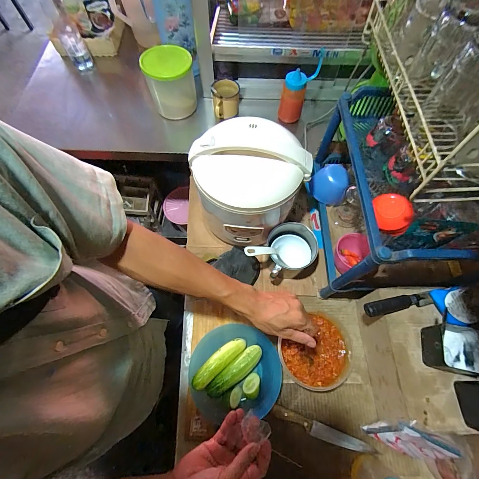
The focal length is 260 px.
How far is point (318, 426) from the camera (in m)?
0.540
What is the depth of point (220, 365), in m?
0.565
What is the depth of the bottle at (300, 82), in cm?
75.9
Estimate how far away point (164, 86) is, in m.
0.717
